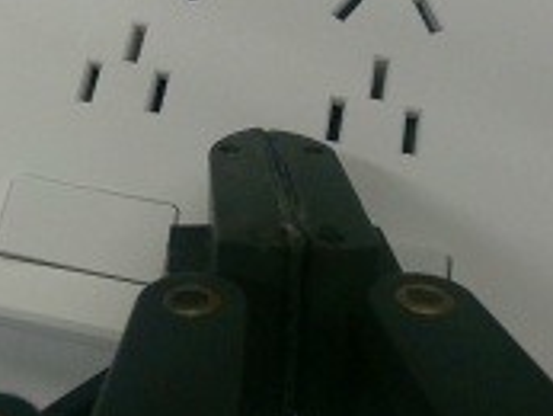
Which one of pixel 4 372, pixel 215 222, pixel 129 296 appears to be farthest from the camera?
pixel 4 372

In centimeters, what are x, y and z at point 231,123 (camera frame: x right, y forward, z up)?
(-0.8, 12.0, 1.5)

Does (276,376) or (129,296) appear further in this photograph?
(129,296)

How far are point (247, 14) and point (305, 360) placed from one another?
70mm

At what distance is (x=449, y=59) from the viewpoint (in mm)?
124

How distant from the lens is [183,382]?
0.205 ft

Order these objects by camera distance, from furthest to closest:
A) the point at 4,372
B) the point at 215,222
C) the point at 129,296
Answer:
the point at 4,372
the point at 129,296
the point at 215,222

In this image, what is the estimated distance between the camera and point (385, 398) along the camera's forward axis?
7.2cm

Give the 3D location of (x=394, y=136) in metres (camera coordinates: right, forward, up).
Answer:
(0.020, 0.120, 0.012)

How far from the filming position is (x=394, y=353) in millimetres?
68

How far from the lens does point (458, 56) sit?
0.407 feet

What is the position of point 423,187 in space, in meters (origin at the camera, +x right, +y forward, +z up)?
(0.024, 0.117, 0.004)

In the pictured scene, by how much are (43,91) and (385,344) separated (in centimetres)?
8.1

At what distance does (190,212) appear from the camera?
115 millimetres

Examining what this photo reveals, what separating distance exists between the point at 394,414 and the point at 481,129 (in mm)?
64

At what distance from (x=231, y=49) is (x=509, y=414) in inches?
3.25

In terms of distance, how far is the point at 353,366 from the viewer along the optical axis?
0.08 metres

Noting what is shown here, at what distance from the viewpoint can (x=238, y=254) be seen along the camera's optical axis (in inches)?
3.05

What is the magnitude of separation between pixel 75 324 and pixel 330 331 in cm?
5.0

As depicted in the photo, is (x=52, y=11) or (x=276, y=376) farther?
(x=52, y=11)

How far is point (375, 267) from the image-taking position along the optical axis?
78 millimetres

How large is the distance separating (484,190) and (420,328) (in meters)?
0.05
